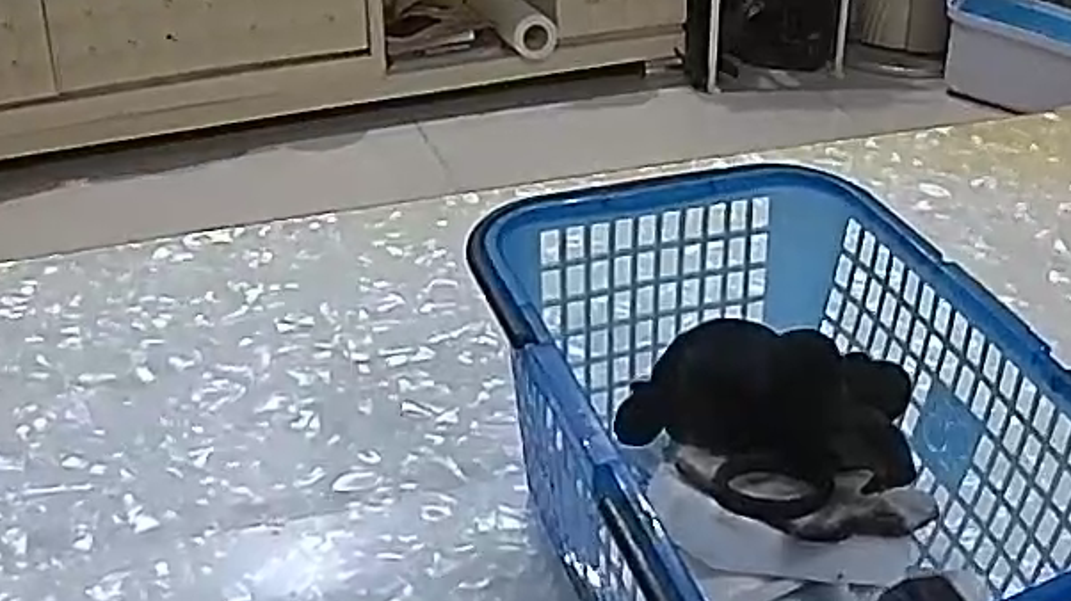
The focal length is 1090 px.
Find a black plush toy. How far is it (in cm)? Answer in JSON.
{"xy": [748, 393], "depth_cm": 38.3}
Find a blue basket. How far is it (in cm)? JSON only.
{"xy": [1064, 505], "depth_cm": 32.3}
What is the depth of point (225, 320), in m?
0.633
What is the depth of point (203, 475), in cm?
51.5
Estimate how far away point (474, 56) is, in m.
1.942
